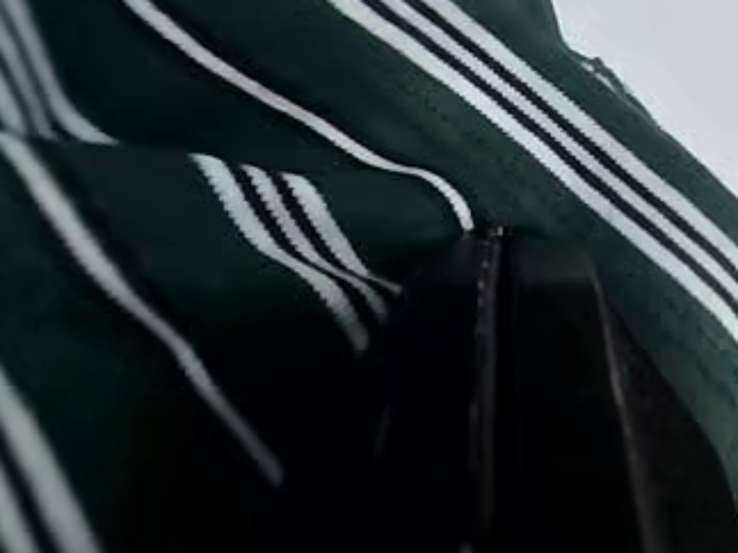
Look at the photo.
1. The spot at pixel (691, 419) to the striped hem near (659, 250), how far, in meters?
approx. 0.042 m
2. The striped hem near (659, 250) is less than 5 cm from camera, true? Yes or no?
no
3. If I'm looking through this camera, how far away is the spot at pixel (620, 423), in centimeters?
approx. 5.8 cm
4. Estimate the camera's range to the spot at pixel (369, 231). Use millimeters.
approx. 93 mm
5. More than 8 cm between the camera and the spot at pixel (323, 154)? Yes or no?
yes
